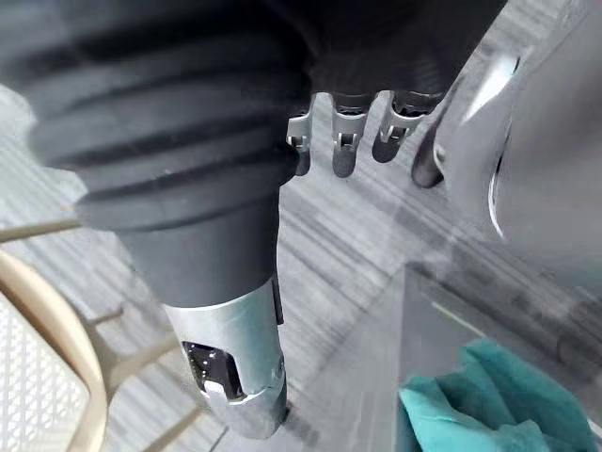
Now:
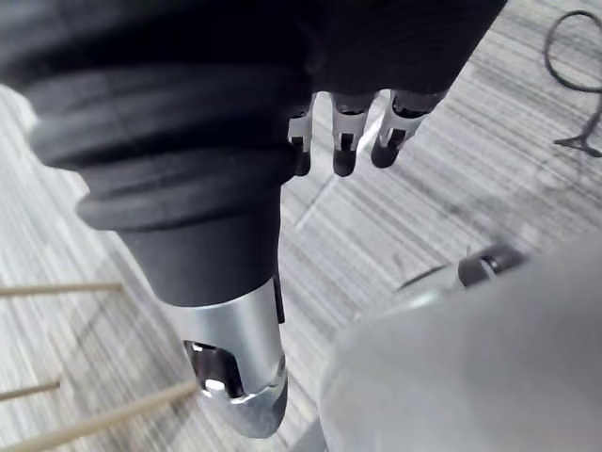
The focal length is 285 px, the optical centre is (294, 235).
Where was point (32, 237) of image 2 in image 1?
[38, 177]
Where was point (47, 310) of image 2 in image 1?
[85, 248]
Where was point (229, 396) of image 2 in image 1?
on the gripper
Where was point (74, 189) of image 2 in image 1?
hidden
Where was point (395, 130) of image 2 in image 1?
on the gripper
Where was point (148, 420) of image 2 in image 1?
hidden
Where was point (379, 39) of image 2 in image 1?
on the gripper
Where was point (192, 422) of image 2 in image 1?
hidden
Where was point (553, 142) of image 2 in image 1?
out of view
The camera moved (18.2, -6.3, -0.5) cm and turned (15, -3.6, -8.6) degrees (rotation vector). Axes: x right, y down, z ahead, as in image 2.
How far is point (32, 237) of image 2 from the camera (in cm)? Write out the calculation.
Same point in image 1: (38, 177)
Lens distortion: small
With the camera's turn undone = (38, 177) rotated by (-15, 3.6, 8.6) degrees = (81, 220)
Disparity in x = 81 − 32 = 49 px
Pixels from centre = 81 − 294 = -213 px
Depth = (focal length × move right − pixels from centre × move ahead) / disparity = (285 × 18.2 − (-213) × (-0.5)) / 49 = (5187 − 106.5) / 49 = 5080.5 / 49 = 103.7 cm
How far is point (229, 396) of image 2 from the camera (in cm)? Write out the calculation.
Same point in image 1: it moves with the camera, so can't triangulate
Estimated depth ≈ 7.3 cm
